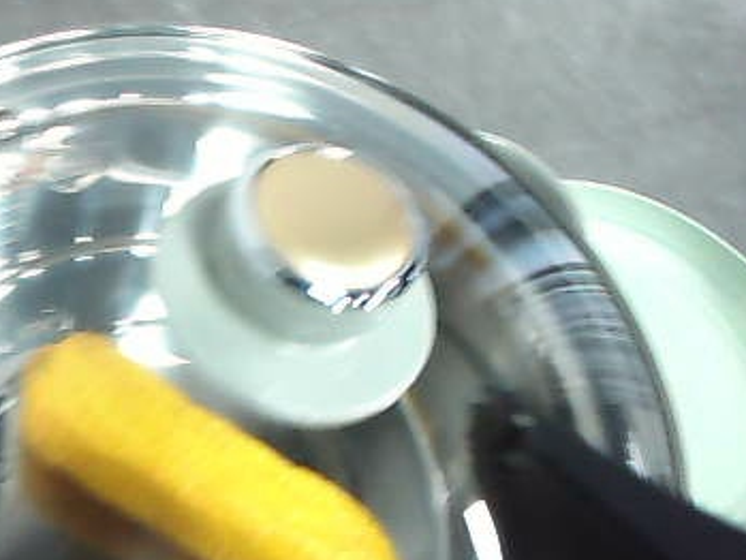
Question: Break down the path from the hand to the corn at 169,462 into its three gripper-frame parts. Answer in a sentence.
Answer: I'd say 0.8 inches left, 3.6 inches down and 5.0 inches forward.

